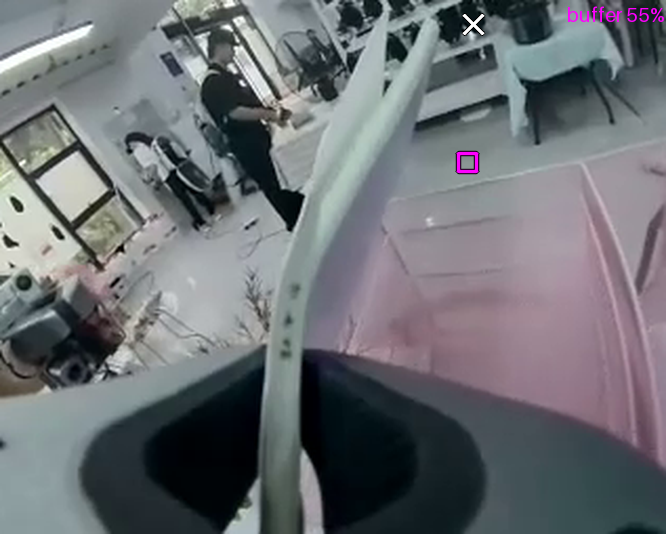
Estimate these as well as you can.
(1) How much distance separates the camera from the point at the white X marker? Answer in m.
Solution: 1.94 meters
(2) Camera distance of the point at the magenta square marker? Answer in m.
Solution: 2.31 meters
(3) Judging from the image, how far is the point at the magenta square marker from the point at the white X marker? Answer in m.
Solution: 1.11 meters
